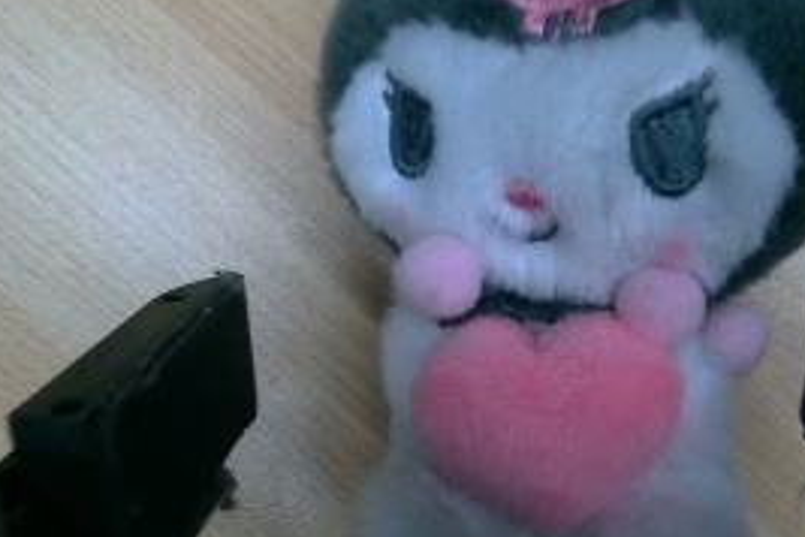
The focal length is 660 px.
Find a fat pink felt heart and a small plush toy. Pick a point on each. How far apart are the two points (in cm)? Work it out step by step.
Fat pink felt heart: at (550, 414), depth: about 7.1 cm
Small plush toy: at (574, 224), depth: about 7.4 cm
Difference in the image plane: about 2.1 cm
Depth difference = 7.4 - 7.1 = 0.3 cm
Distance = sqrt(difference in the image plane^2 + depth difference^2) = sqrt(2.1^2 + 0.3^2) = 2.1 cm
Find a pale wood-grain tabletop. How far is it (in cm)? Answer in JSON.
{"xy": [28, 119], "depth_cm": 11.8}
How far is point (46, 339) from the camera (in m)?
0.121
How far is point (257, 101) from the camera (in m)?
0.118
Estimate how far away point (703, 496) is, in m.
0.076
